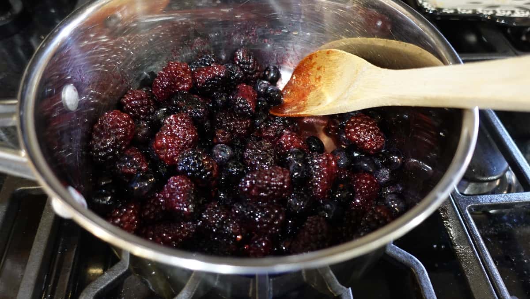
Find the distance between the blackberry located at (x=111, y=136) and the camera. 22.4 cm.
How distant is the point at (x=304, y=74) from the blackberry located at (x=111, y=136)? 10.6 cm.
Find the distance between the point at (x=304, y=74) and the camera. 26.4 cm.
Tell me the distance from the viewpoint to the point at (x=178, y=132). 22.8 cm.
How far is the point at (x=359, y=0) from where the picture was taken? 24.1 cm.
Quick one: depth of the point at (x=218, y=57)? 27.8 cm.
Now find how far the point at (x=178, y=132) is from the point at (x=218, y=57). 6.8 cm.
